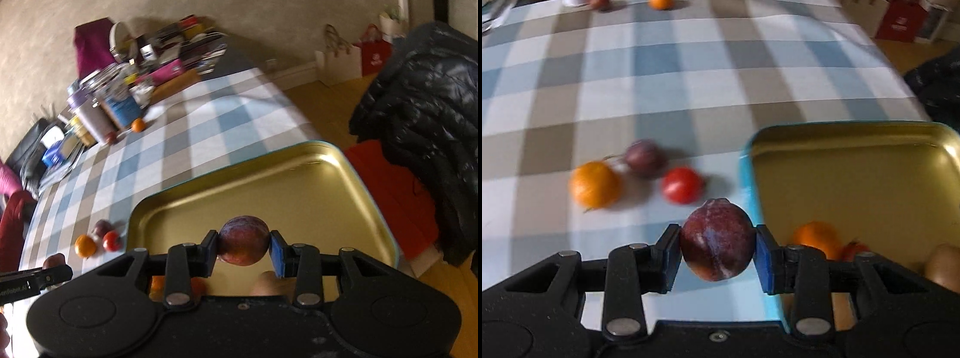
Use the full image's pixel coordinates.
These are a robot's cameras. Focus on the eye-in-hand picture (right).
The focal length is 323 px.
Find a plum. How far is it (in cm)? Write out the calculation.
Location: (718, 239)
Opposite edges: (694, 210), (741, 272)
Size in the image = √((741 − 694)² + (272 − 210)²) = 78 px
Real size ≈ 3.4 cm
Distance = focal length × real size ÷ size in the image = 323 × 3.4 ÷ 78 = 14.1 cm
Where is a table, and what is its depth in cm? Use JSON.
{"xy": [631, 83], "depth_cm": 37.3}
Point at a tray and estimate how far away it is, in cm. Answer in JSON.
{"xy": [881, 139], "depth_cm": 35.3}
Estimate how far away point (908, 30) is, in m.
1.92
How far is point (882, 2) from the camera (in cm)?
171.1
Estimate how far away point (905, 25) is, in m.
1.87
